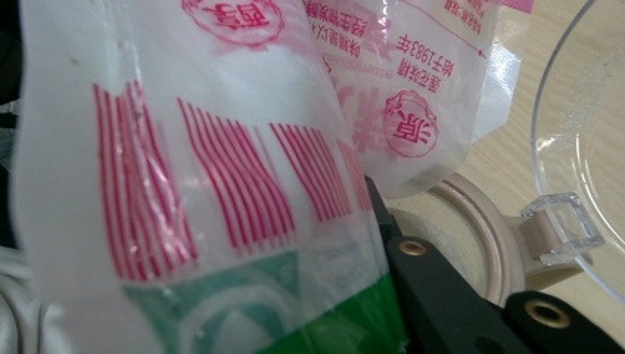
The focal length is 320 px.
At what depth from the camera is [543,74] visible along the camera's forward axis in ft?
0.836

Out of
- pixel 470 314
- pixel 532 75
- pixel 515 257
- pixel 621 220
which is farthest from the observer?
pixel 532 75

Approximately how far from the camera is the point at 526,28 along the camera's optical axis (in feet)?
0.922

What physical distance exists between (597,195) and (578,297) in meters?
0.069

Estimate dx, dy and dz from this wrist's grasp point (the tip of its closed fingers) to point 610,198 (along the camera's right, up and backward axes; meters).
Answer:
(0.179, -0.007, -0.088)

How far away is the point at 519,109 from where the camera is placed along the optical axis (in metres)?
0.241

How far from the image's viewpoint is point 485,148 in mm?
230

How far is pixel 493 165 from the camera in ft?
0.729

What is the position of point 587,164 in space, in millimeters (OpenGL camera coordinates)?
(184, 8, -213)

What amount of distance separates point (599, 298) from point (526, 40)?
0.212 m

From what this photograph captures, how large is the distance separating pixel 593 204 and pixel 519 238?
0.140 m

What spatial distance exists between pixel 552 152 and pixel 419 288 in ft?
0.720

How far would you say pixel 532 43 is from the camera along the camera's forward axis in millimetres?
272

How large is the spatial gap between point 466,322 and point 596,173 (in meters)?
0.226

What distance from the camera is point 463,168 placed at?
8.82 inches

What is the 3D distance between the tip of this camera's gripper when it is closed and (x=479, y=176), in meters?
0.152

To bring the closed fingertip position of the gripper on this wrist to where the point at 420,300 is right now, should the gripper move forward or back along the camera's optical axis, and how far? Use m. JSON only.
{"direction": "back", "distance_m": 0.054}

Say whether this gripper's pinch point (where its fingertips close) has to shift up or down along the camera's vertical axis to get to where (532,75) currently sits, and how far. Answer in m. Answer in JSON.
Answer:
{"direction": "up", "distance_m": 0.087}

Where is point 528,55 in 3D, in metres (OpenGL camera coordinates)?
(0.182, 0.102, -0.267)

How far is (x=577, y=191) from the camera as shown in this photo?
0.206 metres

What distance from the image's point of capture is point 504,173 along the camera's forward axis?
21.8 centimetres

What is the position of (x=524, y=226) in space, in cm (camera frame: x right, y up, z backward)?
(7.3, -1.7, -10.9)

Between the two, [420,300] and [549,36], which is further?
[549,36]

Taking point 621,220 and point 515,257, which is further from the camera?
point 621,220

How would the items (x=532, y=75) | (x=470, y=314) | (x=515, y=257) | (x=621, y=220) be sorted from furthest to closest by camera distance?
(x=532, y=75) > (x=621, y=220) > (x=515, y=257) > (x=470, y=314)

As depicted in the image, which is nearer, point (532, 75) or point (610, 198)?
point (610, 198)

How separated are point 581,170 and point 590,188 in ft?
0.044
